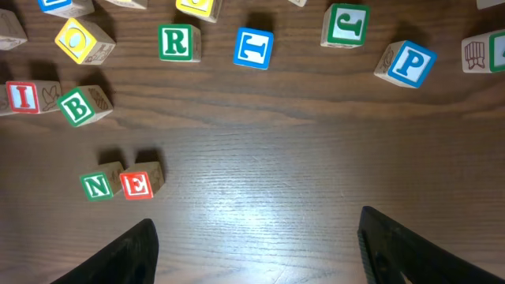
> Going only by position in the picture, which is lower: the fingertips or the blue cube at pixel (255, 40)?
In the picture, the fingertips appear lower than the blue cube at pixel (255, 40).
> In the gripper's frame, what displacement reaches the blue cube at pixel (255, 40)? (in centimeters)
Move 0.3 centimeters right, 5.9 centimeters up and 15.7 centimeters forward.
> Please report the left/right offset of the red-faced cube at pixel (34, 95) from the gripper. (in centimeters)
20.7 centimeters left, roughly.
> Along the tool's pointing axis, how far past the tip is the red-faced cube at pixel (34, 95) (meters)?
0.165 meters or so.
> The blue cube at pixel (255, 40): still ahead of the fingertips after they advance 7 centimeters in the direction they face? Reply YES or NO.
YES
